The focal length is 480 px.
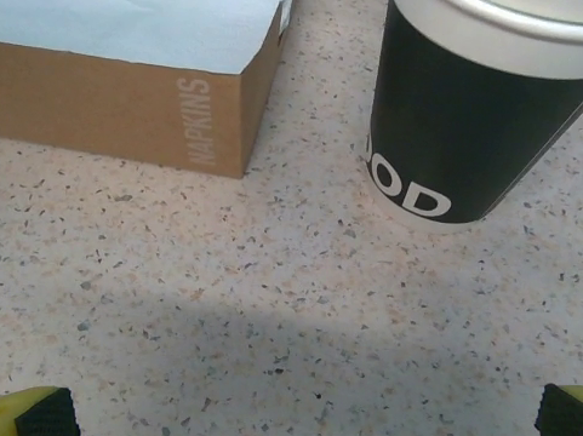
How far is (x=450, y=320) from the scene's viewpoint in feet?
0.617

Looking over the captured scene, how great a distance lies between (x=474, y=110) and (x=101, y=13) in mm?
164

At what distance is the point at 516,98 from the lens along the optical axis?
140 mm

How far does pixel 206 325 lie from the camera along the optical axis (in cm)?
17.9

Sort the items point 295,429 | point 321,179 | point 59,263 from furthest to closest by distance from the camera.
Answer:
point 321,179
point 59,263
point 295,429

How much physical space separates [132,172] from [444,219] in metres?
0.141

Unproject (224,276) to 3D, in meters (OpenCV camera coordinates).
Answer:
(-0.027, 0.024, 0.192)

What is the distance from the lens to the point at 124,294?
0.605ft

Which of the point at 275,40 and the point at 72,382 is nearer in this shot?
the point at 72,382

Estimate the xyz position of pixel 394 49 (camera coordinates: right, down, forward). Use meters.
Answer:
(0.034, -0.056, 0.159)

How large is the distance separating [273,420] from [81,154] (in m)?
0.150

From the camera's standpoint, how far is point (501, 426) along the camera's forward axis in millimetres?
165

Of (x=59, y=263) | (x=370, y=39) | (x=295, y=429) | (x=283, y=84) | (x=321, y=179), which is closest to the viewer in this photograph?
(x=295, y=429)

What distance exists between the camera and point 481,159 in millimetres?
166

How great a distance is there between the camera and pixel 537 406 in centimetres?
16.9

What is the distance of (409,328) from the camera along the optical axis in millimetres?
184

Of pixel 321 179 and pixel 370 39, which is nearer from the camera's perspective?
pixel 321 179

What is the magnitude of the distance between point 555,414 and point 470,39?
96 millimetres

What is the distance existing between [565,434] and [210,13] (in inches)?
8.38

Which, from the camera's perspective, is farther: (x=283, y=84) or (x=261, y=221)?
(x=283, y=84)

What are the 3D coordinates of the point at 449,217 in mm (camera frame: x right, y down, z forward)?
(67, 0, 199)

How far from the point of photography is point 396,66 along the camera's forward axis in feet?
0.527

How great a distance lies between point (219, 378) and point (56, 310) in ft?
0.223
